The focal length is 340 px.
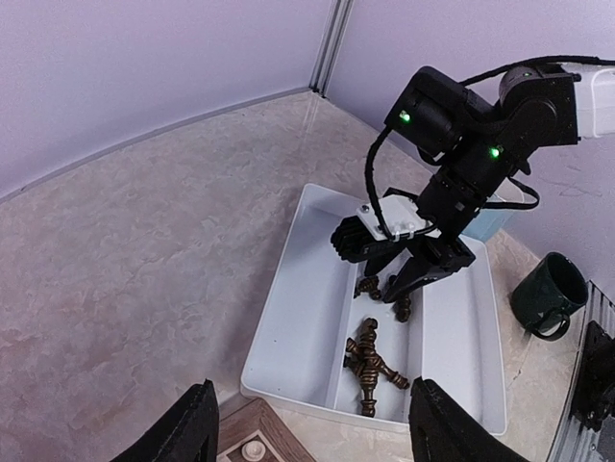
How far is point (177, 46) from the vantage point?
0.441 m

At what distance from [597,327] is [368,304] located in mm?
436

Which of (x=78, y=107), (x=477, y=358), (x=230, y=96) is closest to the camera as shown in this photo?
(x=477, y=358)

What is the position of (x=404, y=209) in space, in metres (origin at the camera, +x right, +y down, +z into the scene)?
(0.085, -0.019, 0.294)

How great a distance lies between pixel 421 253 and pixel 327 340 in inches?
4.95

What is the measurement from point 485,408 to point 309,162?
0.419 meters

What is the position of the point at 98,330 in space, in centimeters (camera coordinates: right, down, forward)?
(-20.2, 9.5, 27.4)

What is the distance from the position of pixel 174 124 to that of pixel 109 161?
14.8cm

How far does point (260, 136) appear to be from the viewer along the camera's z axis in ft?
1.770

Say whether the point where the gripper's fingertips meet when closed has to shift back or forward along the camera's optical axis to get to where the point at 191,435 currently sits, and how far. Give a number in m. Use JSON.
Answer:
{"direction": "back", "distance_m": 0.022}

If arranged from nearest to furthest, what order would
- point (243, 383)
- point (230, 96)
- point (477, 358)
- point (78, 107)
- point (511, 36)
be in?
point (243, 383)
point (477, 358)
point (78, 107)
point (511, 36)
point (230, 96)

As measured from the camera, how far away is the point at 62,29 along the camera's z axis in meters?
0.286

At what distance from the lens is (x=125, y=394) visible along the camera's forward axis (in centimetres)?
24.5

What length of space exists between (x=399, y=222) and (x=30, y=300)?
376 millimetres

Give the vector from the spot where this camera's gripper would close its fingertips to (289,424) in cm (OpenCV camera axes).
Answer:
(-1.8, 11.9, 17.0)

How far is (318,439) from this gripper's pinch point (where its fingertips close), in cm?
21.3

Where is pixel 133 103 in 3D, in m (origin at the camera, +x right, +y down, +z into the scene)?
(-0.271, -0.197, 0.452)

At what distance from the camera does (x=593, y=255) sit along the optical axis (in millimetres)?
488

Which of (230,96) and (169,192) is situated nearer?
(169,192)

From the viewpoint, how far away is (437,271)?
0.998 feet

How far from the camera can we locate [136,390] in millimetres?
251

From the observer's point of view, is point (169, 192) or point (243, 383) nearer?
point (243, 383)

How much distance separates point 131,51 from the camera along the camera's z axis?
0.387 meters

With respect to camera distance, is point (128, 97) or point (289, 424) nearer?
point (289, 424)

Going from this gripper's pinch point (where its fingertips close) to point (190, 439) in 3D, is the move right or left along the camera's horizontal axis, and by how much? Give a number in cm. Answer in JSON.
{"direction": "left", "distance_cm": 3.1}

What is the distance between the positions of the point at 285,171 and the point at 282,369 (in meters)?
0.289

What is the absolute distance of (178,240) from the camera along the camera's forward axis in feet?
1.207
